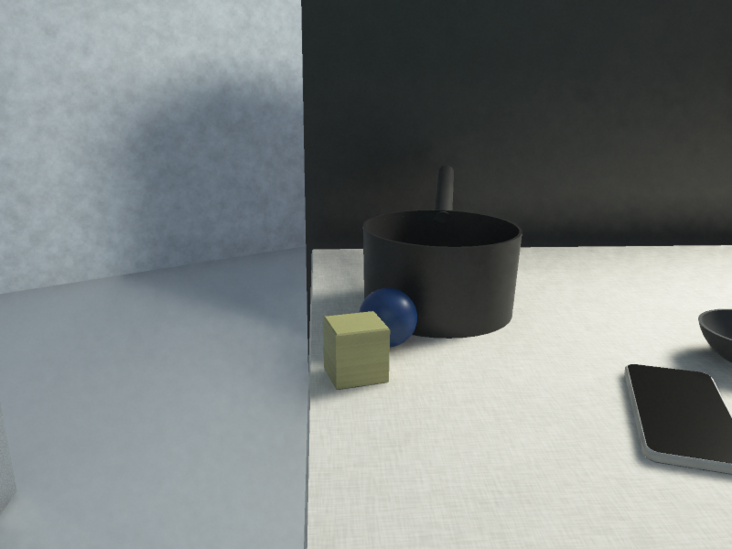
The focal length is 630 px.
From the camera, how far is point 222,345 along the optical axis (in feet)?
8.123

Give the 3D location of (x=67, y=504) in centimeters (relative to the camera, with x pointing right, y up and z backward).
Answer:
(-74.2, -57.1, -156.9)

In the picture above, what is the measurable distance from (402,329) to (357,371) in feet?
0.250

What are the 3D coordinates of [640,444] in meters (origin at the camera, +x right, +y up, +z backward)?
(0.197, -0.122, -0.453)

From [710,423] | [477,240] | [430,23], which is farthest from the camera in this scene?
[430,23]

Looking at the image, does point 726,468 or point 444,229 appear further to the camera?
point 444,229

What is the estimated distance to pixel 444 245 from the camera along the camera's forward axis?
0.772m

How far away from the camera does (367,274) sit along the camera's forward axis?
67.4 cm

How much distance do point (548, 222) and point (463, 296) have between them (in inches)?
17.99

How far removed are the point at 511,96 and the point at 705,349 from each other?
493 millimetres

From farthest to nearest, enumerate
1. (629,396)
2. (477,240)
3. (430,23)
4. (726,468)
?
(430,23) → (477,240) → (629,396) → (726,468)

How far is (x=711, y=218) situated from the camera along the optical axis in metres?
1.037

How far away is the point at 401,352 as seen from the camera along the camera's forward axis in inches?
23.66

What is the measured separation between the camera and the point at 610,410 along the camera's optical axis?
503 millimetres

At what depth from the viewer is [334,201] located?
98.2 centimetres

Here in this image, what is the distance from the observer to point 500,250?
0.620 meters

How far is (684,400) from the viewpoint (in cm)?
50.3

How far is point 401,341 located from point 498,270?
123 mm

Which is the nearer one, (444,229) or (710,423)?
(710,423)

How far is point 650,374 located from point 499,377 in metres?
0.129

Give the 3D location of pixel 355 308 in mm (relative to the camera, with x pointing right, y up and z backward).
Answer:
(-12, -39, -709)

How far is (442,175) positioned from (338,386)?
0.436 meters
